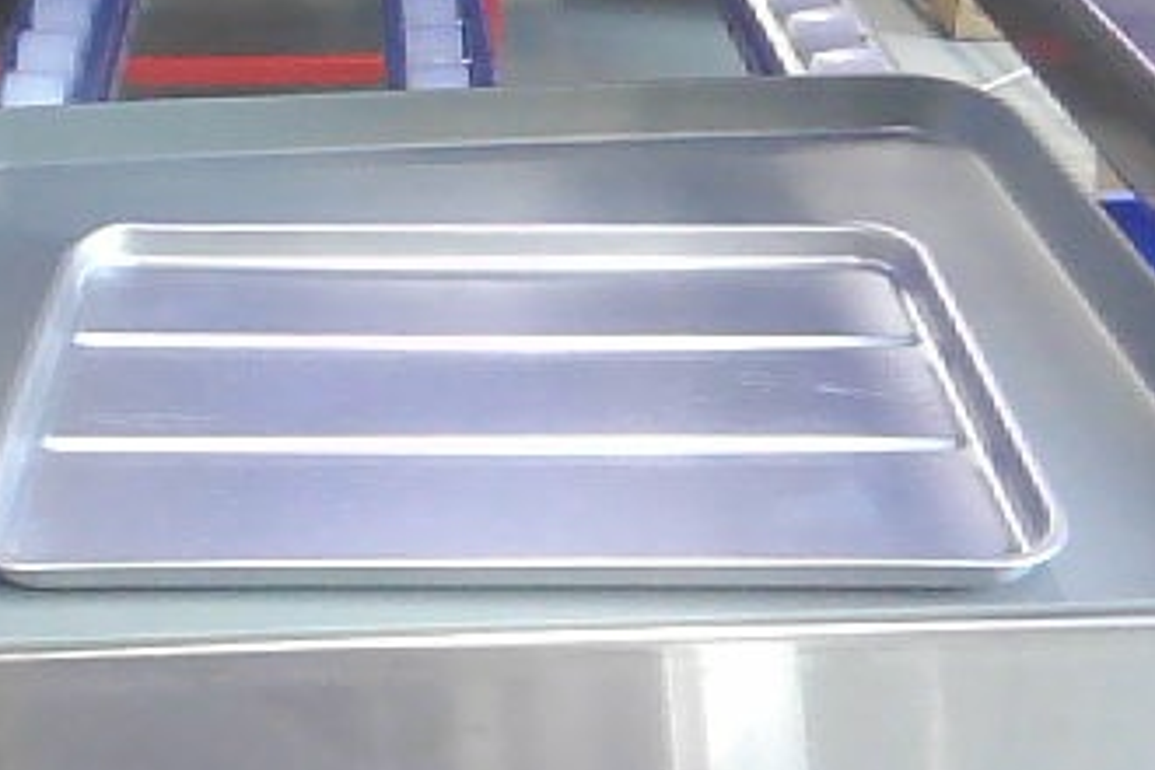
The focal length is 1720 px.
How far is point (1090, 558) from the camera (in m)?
0.38
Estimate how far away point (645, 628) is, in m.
0.36
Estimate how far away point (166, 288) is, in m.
0.48
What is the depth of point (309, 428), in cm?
42.3
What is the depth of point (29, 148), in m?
0.55
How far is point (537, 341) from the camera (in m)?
0.45
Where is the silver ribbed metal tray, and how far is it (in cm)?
(183, 404), 43.3 cm
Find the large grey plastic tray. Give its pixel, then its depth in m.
(75, 358), 0.451 m
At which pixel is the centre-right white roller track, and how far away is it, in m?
(785, 8), 0.682 m
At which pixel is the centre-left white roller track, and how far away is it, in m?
(71, 33), 0.678 m
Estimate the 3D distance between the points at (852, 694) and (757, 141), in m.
0.25
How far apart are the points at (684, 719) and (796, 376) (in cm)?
12.5
